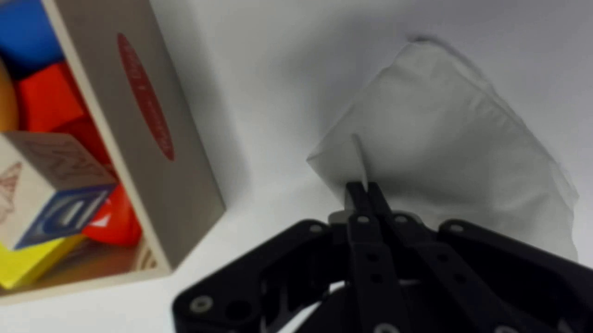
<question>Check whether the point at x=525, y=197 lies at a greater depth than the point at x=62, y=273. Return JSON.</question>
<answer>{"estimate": true}</answer>
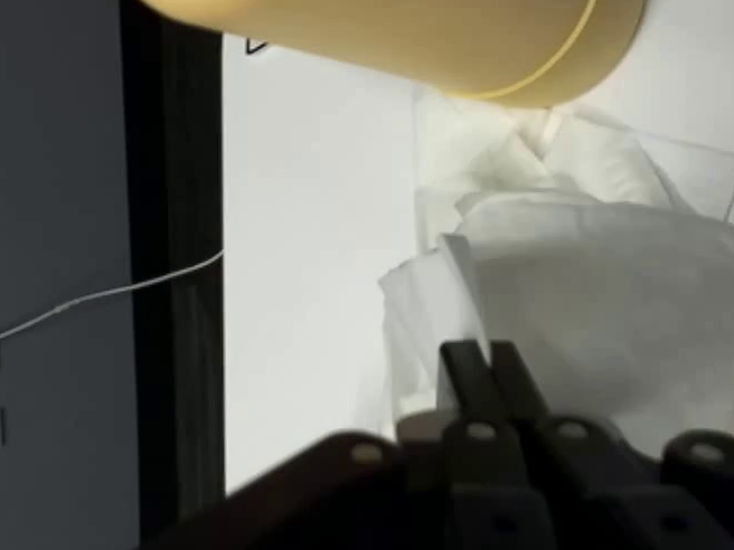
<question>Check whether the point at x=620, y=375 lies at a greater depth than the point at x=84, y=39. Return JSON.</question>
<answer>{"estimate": false}</answer>
